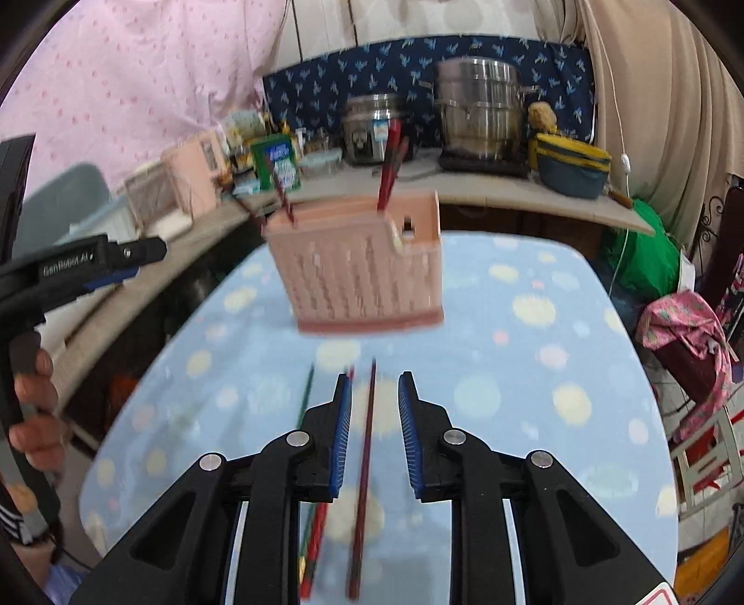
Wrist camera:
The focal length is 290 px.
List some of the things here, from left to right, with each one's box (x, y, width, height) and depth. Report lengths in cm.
- green package: [250, 134, 50, 57]; 70.6 cm
- pink plastic basket: [264, 192, 180, 141]; 29.3 cm
- dark red chopstick: [377, 119, 25, 92]; 18.2 cm
- stainless steel steamer pot: [435, 57, 103, 103]; 59.9 cm
- yellow basket: [536, 133, 75, 29]; 56.6 cm
- yellow basket: [536, 146, 74, 27]; 51.7 cm
- blue bowl: [538, 154, 70, 45]; 57.1 cm

